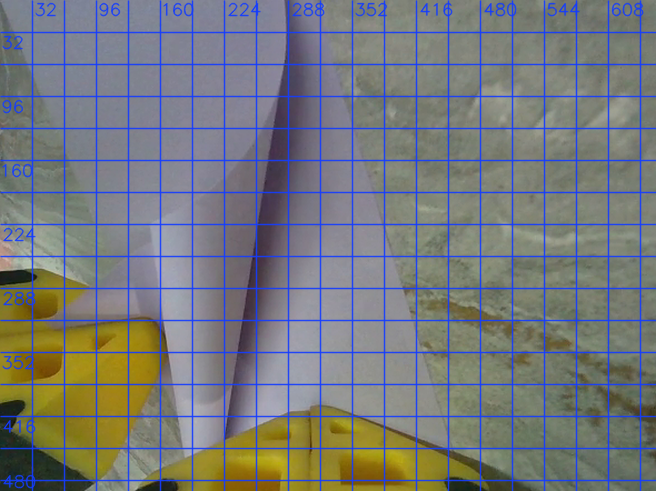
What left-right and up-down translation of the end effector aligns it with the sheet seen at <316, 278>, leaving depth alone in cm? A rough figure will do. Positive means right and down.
0, -4
